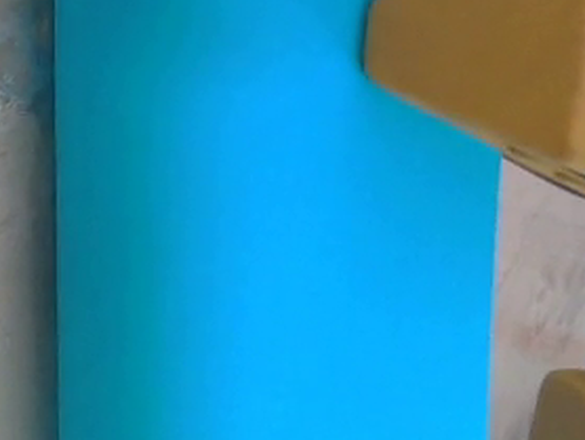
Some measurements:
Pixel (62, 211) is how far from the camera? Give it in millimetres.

The depth is 146 millimetres.

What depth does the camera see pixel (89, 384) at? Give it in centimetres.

The camera is 14.7 centimetres from pixel (89, 384).

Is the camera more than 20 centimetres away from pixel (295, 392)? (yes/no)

no

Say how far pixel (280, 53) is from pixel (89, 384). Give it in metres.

Just about 0.067 metres.

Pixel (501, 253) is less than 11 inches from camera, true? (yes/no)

no

